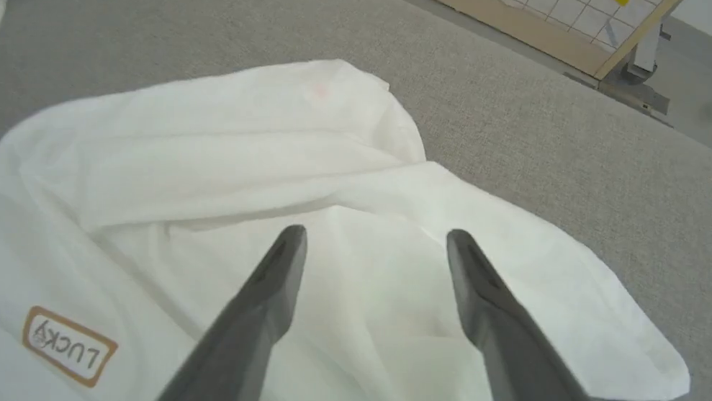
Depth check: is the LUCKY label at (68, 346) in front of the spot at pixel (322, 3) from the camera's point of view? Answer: yes
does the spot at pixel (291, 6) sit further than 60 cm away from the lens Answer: no
